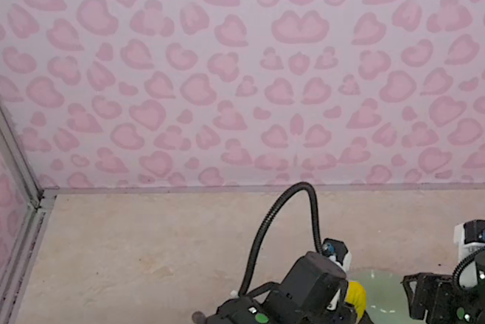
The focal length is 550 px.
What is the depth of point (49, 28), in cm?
97.9
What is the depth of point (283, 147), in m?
1.185
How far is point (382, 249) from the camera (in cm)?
113.3
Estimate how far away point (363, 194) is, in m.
1.235
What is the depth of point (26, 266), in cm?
113.8
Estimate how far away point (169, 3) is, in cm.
95.2
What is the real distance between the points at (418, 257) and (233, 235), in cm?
38.4
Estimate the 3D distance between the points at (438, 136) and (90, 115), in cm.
72.5
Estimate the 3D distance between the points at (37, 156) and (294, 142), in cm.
55.8
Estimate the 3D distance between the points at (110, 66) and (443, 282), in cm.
72.5
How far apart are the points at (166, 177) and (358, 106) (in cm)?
45.6
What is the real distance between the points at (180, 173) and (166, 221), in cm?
11.8
